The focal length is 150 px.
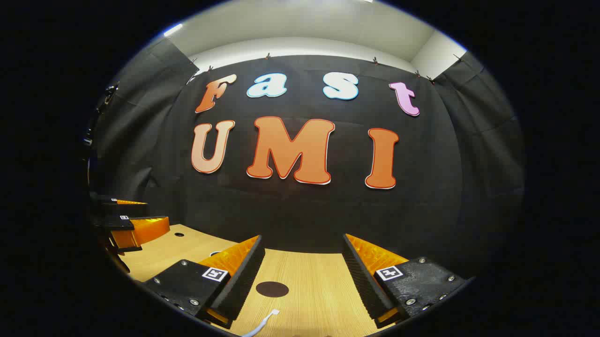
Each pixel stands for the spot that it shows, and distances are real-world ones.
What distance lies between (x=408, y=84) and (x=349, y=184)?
857mm

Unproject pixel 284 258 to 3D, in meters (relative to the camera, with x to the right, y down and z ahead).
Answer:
(-0.071, 0.399, 0.519)

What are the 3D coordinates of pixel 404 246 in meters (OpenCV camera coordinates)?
(0.513, 0.419, 0.531)

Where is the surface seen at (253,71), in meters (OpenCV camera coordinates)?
(-0.296, -0.713, 0.691)

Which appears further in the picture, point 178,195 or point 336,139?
point 178,195

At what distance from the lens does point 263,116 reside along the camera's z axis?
63.3cm

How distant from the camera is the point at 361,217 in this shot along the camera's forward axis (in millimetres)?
568

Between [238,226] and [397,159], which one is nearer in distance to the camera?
[397,159]

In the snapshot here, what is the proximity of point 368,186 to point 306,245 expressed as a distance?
0.394 meters

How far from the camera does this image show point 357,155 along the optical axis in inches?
22.60

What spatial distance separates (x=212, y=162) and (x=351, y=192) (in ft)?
2.177

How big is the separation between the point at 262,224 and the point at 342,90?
815mm

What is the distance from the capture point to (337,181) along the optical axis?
57.6 cm

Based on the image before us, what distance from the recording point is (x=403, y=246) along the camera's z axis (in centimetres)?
53.2

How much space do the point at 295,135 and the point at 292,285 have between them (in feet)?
2.047

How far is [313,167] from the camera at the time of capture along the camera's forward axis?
0.582 m

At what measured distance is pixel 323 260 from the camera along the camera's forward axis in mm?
524

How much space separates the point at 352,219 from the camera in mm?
572

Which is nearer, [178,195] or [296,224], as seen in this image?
[296,224]

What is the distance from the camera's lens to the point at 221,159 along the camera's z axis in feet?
2.102

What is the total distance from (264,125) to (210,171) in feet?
1.206
